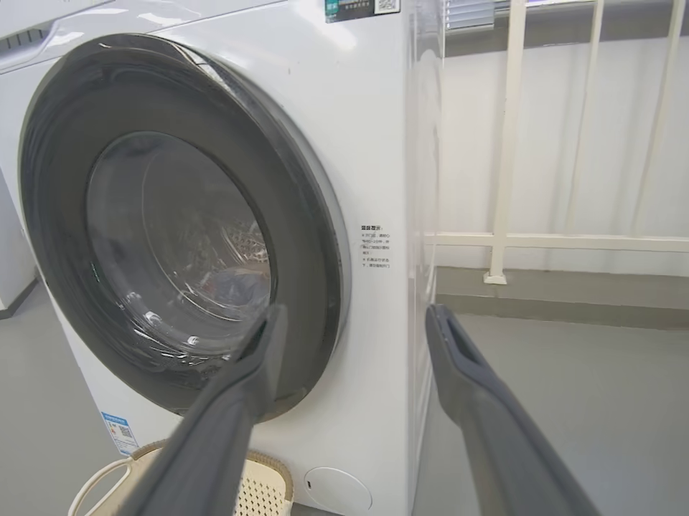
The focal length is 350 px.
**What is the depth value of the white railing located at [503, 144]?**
99.4 cm

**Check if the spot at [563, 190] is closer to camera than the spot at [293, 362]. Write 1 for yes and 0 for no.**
0

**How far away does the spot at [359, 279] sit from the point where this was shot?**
38.0 cm

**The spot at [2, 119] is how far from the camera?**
44.8 cm

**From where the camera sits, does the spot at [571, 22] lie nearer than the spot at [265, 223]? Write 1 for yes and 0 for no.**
0

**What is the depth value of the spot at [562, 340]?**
94.4 cm

